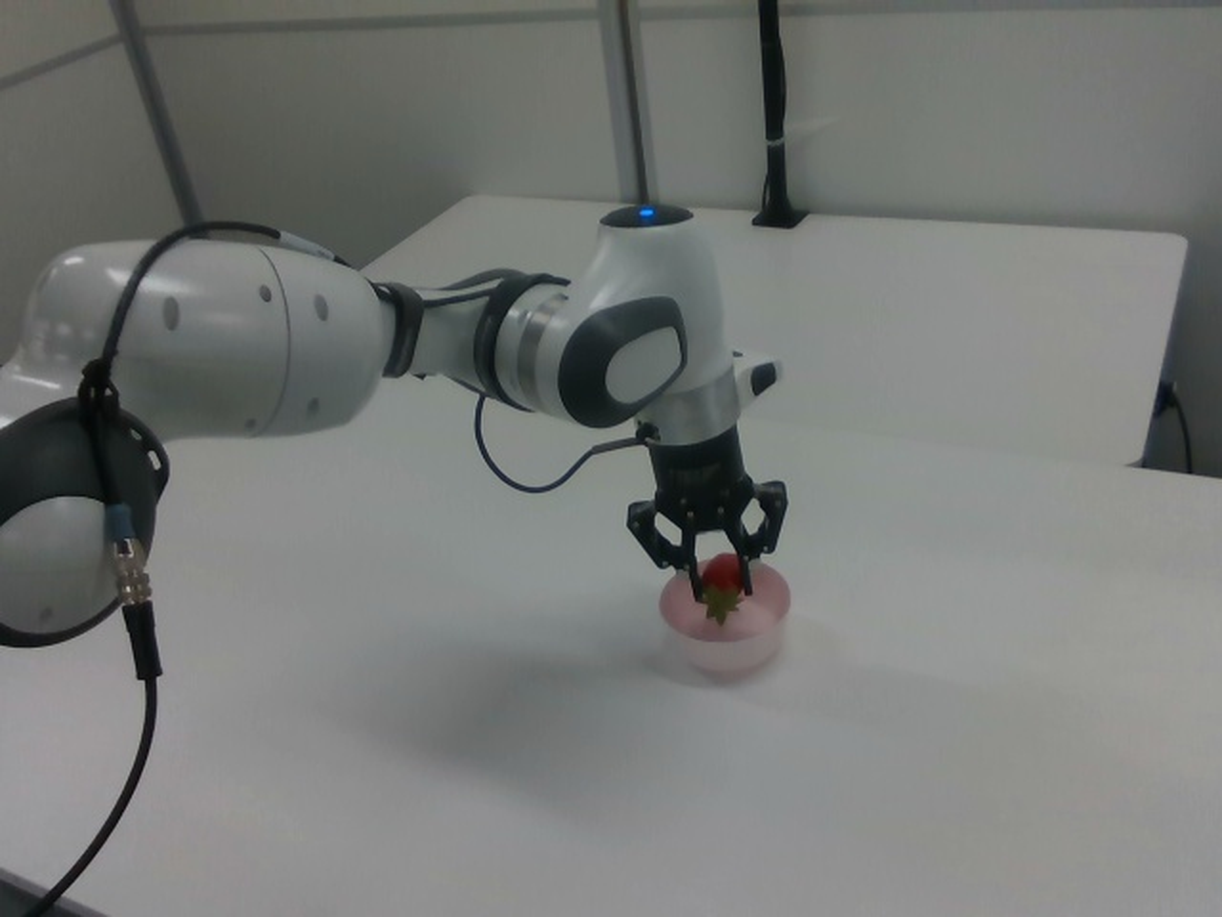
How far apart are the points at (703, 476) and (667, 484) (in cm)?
3.3
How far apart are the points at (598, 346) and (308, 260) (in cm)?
21.2
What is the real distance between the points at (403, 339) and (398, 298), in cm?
2.8
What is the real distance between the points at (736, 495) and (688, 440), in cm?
8.9
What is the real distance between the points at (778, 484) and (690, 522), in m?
0.08
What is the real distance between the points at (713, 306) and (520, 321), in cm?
14.6
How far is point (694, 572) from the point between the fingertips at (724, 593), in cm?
4.3
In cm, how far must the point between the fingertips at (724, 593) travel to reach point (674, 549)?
6.3
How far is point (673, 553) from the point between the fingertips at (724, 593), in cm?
6.4
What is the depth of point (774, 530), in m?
0.97
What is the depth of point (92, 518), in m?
0.53
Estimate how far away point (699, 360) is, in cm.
86.8
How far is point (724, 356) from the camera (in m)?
0.88
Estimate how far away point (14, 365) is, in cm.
58.9
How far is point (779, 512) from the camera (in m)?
0.96
